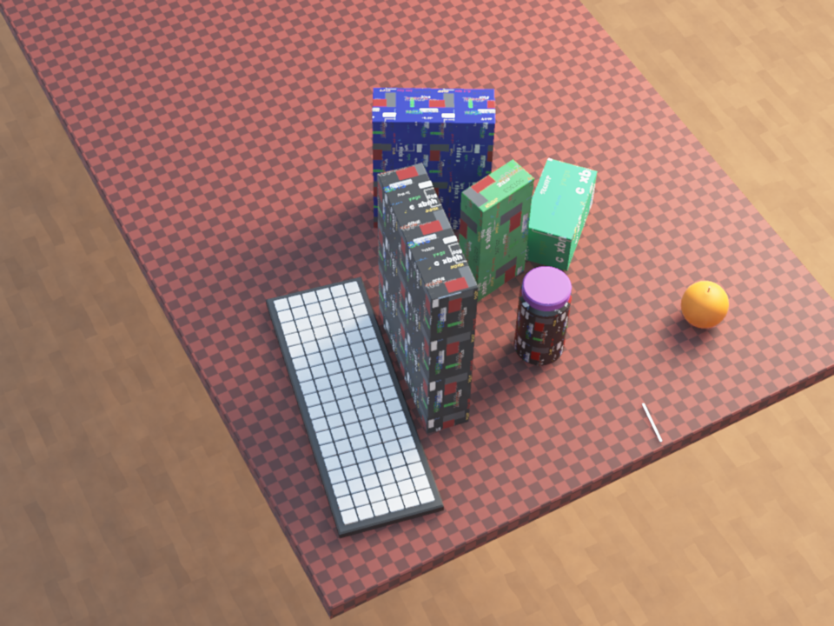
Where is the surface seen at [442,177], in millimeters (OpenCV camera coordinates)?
(33, -176, 2056)

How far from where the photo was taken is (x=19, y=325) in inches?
117.37

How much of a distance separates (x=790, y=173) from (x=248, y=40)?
4.418ft

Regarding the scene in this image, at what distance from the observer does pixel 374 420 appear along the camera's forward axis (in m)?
1.951

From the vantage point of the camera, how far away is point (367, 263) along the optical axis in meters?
2.109

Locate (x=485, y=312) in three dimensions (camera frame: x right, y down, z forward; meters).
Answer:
(0.089, -0.001, 2.065)

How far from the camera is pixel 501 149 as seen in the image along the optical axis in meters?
2.230

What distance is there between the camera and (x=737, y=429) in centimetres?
286.7

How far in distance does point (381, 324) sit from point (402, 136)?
247 millimetres

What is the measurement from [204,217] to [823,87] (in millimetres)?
1713

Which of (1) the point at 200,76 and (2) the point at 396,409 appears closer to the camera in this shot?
(2) the point at 396,409

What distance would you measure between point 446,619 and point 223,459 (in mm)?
499

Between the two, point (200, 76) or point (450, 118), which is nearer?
point (450, 118)

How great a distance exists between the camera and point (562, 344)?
1998 millimetres

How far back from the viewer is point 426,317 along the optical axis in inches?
70.00

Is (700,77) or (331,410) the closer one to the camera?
(331,410)

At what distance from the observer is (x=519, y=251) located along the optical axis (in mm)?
2059
